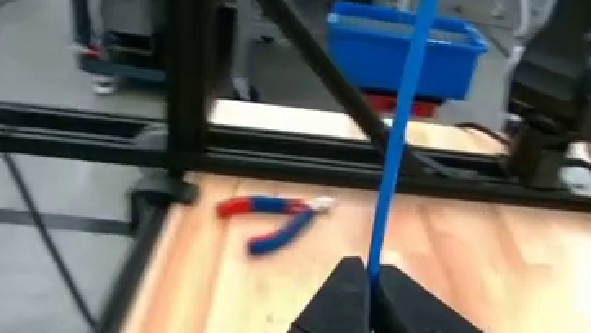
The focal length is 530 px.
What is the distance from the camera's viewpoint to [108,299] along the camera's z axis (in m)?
0.369

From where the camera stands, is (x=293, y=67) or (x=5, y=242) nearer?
(x=5, y=242)

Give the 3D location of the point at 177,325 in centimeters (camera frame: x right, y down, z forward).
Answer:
(-7.9, 10.7, 35.3)

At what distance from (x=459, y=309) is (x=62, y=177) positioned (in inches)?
66.68

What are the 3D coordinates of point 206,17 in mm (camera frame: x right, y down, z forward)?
(-74, -125, 455)

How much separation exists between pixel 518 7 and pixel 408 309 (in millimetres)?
4989

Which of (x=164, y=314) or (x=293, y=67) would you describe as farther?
(x=293, y=67)

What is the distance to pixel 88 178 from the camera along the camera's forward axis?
183.4cm

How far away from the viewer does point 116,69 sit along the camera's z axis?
2343mm

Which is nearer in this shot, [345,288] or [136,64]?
[345,288]

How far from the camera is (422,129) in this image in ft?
2.170

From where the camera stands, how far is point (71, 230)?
158.5cm

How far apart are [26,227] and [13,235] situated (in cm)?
4.4

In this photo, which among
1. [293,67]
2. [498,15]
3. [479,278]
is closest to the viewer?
[479,278]

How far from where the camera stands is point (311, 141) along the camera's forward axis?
564 mm

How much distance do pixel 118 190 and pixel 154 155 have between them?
134.9cm

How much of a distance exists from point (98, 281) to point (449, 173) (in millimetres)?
1157

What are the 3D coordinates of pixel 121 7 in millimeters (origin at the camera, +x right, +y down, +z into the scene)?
(-732, -670, 2304)

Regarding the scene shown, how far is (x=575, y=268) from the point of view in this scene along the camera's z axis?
0.449m

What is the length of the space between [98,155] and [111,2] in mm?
1982

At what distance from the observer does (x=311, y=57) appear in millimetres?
467

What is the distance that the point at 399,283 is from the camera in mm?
92

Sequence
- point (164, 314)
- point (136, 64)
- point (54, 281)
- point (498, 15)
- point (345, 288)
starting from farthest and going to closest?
point (498, 15) → point (136, 64) → point (54, 281) → point (164, 314) → point (345, 288)
